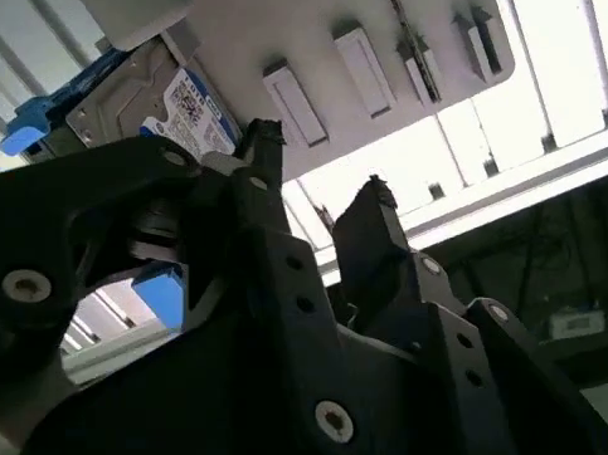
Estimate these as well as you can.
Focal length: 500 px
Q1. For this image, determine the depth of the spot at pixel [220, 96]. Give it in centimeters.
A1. Approximately 30.8 centimeters

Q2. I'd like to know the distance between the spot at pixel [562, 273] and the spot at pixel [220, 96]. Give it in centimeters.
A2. Approximately 145.1 centimeters

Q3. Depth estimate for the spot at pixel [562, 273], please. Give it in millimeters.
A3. Approximately 1494 millimeters

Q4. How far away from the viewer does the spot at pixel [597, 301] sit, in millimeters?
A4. Approximately 1557 millimeters

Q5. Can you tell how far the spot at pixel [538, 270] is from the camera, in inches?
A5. Approximately 58.3 inches

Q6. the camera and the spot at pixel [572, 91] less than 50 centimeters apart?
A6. Yes

